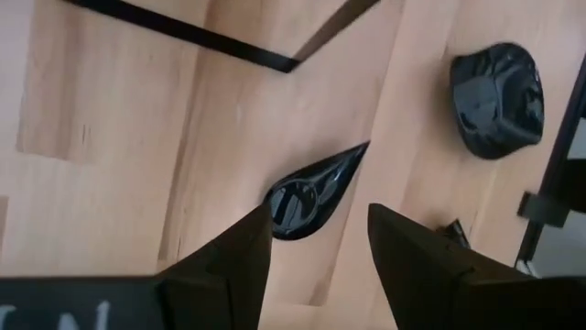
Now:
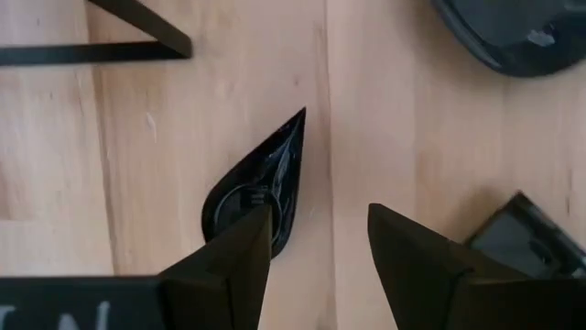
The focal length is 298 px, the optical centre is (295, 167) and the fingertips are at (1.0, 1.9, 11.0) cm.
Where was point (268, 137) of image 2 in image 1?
[331, 155]
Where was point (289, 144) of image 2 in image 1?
[344, 167]
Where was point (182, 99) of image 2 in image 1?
[269, 101]
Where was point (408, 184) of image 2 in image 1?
[399, 200]
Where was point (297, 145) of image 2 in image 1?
[350, 170]
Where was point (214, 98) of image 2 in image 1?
[293, 109]
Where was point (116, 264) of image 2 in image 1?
[169, 219]
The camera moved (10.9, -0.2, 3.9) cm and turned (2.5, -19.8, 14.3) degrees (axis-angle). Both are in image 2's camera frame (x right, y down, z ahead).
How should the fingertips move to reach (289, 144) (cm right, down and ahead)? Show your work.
In image 1: (344, 167)
Lens distortion: small
With the camera's turn undone = (344, 167) rotated by (-2.5, 19.8, -14.3) degrees = (460, 153)
Disparity in x = 460 − 289 = 171 px
Pixels from centre = 460 − 295 = 165 px
Depth = (focal length × move right − pixels from centre × move ahead) / disparity = (298 × 10.9 − 165 × 3.9) / 171 = (3248.2 − 643.5) / 171 = 2604.7 / 171 = 15.2 cm
Right of the camera = (x − centre x) × depth / focal length = (289 − 295) × 15.2 / 298 = -0.3 cm
Down from the camera = (y − centre y) × depth / focal length = (144 − 167) × 15.2 / 298 = -1.2 cm
From the fingertips = (right, down, depth) − fingertips = (-0.3, -1.2, 15.2) − (1.0, 1.9, 11.0) = (-1.3, -3.1, 4.2) cm
Between the fingers? no
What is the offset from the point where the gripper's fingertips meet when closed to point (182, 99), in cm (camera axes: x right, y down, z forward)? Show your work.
In image 1: (269, 101)
Lens distortion: small
With the camera's turn undone = (269, 101) rotated by (-2.5, 19.8, -14.3) degrees = (358, 109)
Disparity in x = 358 − 182 = 176 px
Pixels from centre = 358 − 295 = 63 px
Depth = (focal length × move right − pixels from centre × move ahead) / disparity = (298 × 10.9 − 63 × 3.9) / 176 = (3248.2 − 245.7) / 176 = 3002.5 / 176 = 17.1 cm
Right of the camera = (x − centre x) × depth / focal length = (182 − 295) × 17.1 / 298 = -6.5 cm
Down from the camera = (y − centre y) × depth / focal length = (99 − 167) × 17.1 / 298 = -3.9 cm
From the fingertips = (right, down, depth) − fingertips = (-6.5, -3.9, 17.1) − (1.0, 1.9, 11.0) = (-7.5, -5.8, 6.1) cm
Between the fingers? no
